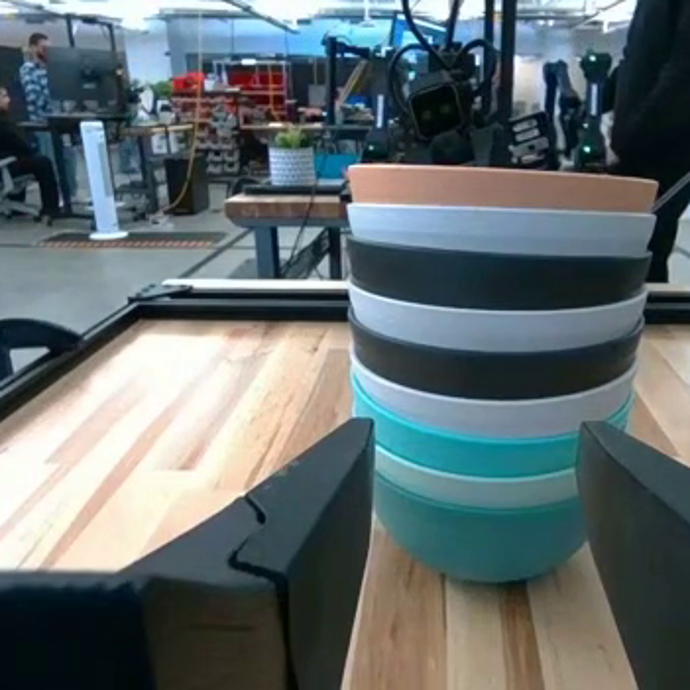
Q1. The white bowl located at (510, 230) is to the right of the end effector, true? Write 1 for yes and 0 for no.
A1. 1

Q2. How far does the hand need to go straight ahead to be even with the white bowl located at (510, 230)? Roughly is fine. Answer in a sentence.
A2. To be level with the white bowl located at (510, 230), the gripper must still advance 6 in.

